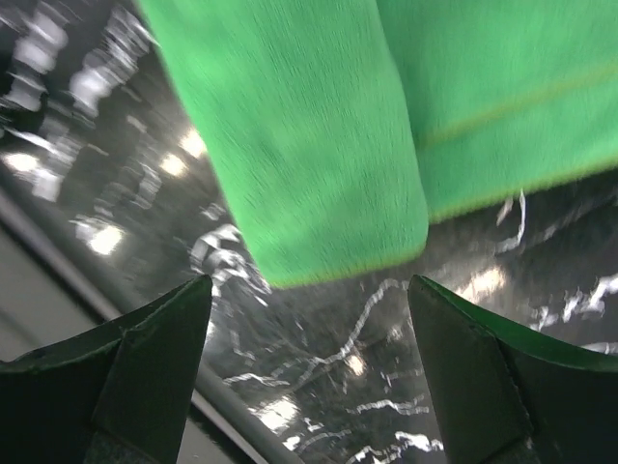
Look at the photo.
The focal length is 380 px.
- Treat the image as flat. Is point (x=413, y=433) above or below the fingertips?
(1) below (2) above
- 1
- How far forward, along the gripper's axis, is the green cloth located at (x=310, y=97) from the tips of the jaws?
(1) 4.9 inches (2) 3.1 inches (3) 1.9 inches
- 3
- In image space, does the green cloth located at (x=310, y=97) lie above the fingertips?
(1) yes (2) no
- 1
